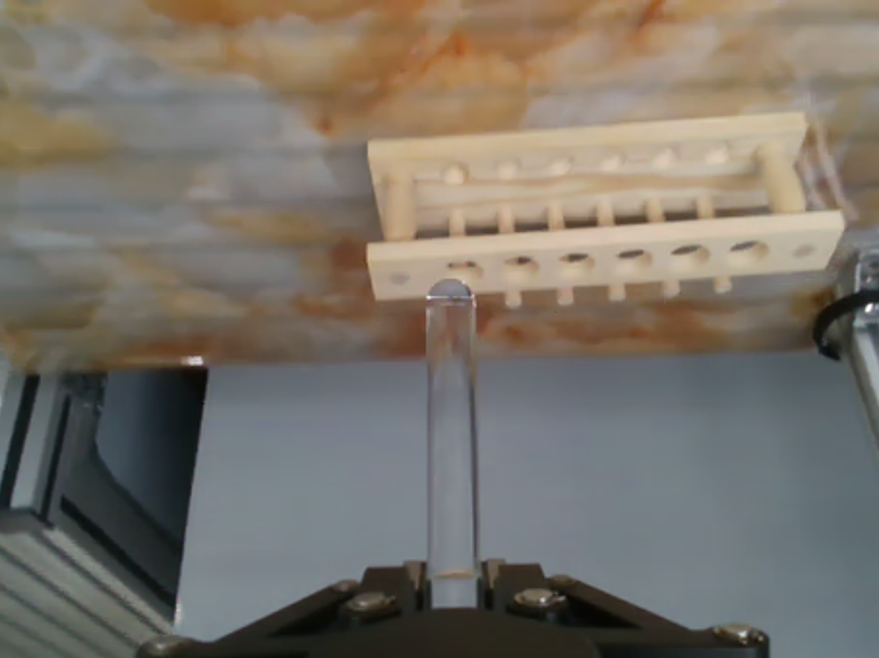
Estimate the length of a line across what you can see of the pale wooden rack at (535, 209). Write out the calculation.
Physical size ≈ 22.0 cm
Opposite edges: (383, 228), (804, 200)
Size in pixels = √((804 − 383)² + (228 − 200)²) = 422 px
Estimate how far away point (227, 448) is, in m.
0.779
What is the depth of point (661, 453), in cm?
79.1
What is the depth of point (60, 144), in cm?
46.7
